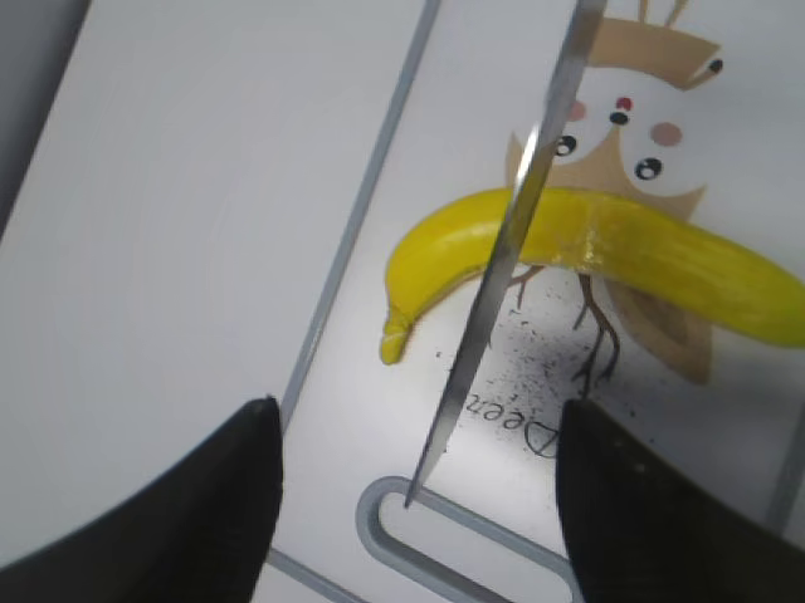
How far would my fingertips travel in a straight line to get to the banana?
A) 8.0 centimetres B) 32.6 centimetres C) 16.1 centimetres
C) 16.1 centimetres
